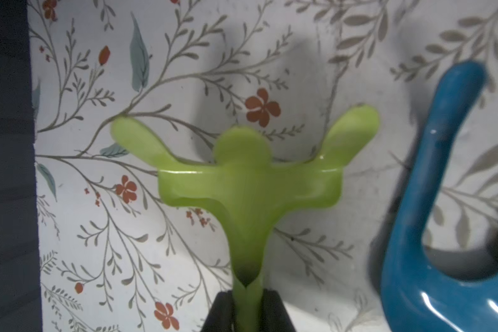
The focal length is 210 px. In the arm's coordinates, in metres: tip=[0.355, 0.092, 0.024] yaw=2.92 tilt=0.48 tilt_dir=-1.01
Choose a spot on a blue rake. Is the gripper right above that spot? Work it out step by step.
Blue rake: at (447, 303)
Spot straight below the gripper: (252, 286)
Error right in the image ≈ 0.074 m
Error up in the image ≈ 0.013 m (measured in the arm's xy plane; from this camera angle, the point appears below the landing spot)
Image right, in the arm's axes = (cos(yaw), sin(yaw)) = (cos(2.92), sin(2.92)) = (-0.976, 0.220)
Image up, in the arm's axes = (-sin(yaw), cos(yaw)) = (-0.220, -0.976)
Move = error right · image right + error up · image up = 0.074 · (-0.976, 0.220) + 0.013 · (-0.220, -0.976) = (-0.075, 0.004) m
Target = tip + move = (0.355, 0.092) + (-0.075, 0.004) = (0.280, 0.096) m
Distance to move = √((-0.075)² + 0.004²) = 0.075 m
Lined up (within 0.02 m)? 0.075 ≥ 0.02, so no
